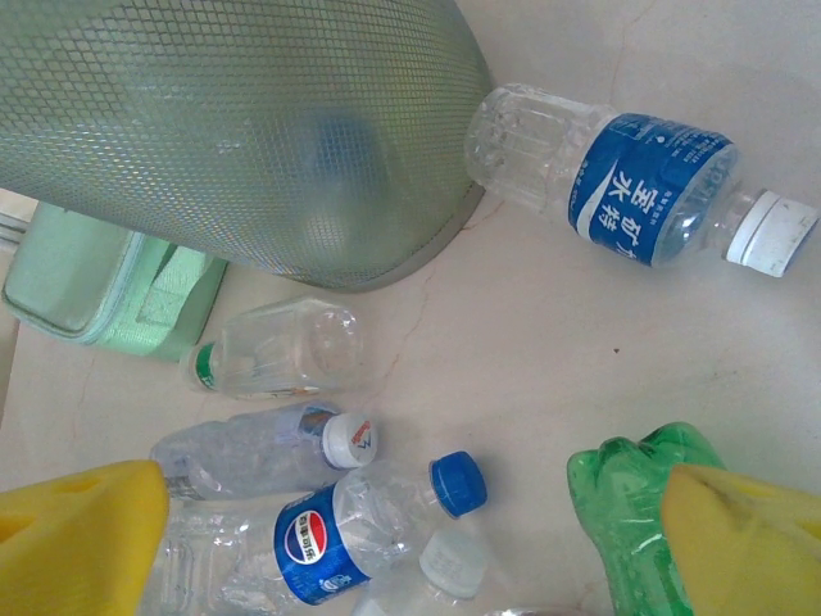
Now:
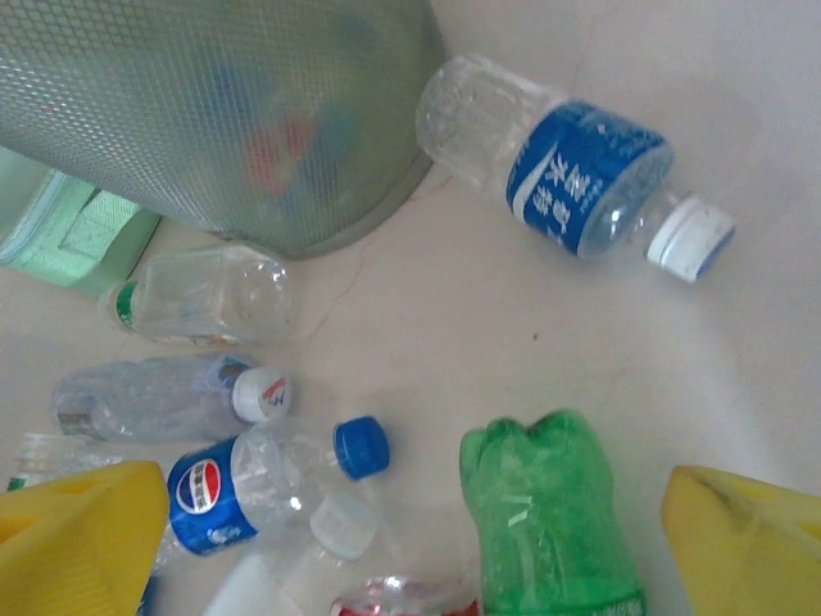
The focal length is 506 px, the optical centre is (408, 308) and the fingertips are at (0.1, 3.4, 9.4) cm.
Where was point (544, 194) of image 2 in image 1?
[610, 210]
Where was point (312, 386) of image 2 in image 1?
[395, 426]
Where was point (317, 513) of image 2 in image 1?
[426, 554]
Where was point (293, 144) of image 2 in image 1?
[355, 191]
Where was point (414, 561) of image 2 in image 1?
[528, 592]
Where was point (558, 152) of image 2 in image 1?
[619, 168]
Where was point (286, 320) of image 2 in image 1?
[360, 362]
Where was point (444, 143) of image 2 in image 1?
[496, 172]
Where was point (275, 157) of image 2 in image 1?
[337, 205]
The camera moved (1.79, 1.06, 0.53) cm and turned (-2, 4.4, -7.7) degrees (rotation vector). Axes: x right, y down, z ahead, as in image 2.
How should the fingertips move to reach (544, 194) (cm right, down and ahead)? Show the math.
In image 1: (610, 210)
Lens distortion: small
Corrected for the turn = (610, 210) rotated by (2, -4.4, 7.7) degrees = (580, 219)
Shift in x = 580 - 544 = 36 px
Pixels from centre = 580 - 408 = 172 px
Depth = (focal length × move right - pixels from centre × move ahead) / shift = (506 × 1.79 - 172 × 0.53) / 36 = (905.74 - 91.16) / 36 = 814.58 / 36 = 22.6 cm
Right of the camera = (x - centre x) × depth / focal length = (544 - 408) × 22.6 / 506 = 6.1 cm
Down from the camera = (y - centre y) × depth / focal length = (194 - 308) × 22.6 / 506 = -5.1 cm
From the fingertips = (right, down, depth) - fingertips = (6.1, -5.1, 22.6) - (0.1, 3.4, 9.4) = (6.0, -8.5, 13.2) cm
Between the fingers? no
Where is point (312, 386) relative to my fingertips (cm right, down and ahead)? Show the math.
In image 1: (395, 426)
Lens distortion: small
Corrected for the turn = (395, 426) rotated by (2, -4.4, 7.7) degrees = (342, 403)
Shift in x = 342 - 312 = 30 px
Pixels from centre = 342 - 408 = -66 px
Depth = (focal length × move right - pixels from centre × move ahead) / shift = (506 × 1.79 - (-66) × 0.53) / 30 = (905.74 - (-34.98)) / 30 = 940.72 / 30 = 31.4 cm
Right of the camera = (x - centre x) × depth / focal length = (312 - 408) × 31.4 / 506 = -6.0 cm
Down from the camera = (y - centre y) × depth / focal length = (386 - 308) × 31.4 / 506 = 4.8 cm
From the fingertips = (right, down, depth) - fingertips = (-6.0, 4.8, 31.4) - (0.1, 3.4, 9.4) = (-6.1, 1.4, 22.0) cm
Between the fingers? no
